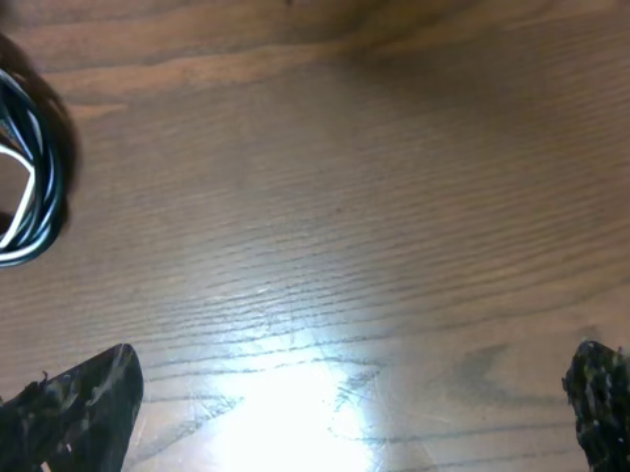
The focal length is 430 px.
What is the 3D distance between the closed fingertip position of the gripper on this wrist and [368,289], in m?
0.157

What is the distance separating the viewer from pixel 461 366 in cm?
25.2

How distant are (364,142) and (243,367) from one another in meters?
0.152

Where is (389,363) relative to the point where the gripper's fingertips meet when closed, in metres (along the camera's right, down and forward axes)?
(0.038, 0.043, 0.160)

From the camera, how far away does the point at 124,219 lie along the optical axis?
25.5cm

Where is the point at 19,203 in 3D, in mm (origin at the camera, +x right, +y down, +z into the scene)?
(-170, -19, 258)

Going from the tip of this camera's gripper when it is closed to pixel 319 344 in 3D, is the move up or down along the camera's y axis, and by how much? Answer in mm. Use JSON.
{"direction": "down", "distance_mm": 30}

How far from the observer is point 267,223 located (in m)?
0.249

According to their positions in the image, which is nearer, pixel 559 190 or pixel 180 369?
pixel 559 190

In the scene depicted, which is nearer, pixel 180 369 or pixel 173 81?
pixel 173 81

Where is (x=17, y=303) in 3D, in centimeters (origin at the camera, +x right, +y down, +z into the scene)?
(-17.6, 4.0, 26.5)

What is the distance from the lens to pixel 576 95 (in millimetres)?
228

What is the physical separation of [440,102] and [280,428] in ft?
0.709

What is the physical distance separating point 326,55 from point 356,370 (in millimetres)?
184

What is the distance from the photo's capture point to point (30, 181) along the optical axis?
0.786 ft

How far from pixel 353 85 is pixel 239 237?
10.8 cm

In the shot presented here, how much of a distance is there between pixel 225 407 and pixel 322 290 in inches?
3.73

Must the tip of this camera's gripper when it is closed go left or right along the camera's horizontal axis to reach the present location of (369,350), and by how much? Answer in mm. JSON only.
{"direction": "right", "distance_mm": 26}

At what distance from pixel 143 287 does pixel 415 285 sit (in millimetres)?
160

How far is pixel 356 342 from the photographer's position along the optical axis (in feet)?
0.835

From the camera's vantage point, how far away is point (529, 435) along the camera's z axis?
255 millimetres

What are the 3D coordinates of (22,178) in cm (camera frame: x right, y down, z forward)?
(-16.6, -3.3, 25.5)

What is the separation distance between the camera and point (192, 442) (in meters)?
0.270

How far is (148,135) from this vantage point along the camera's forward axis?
0.812 ft
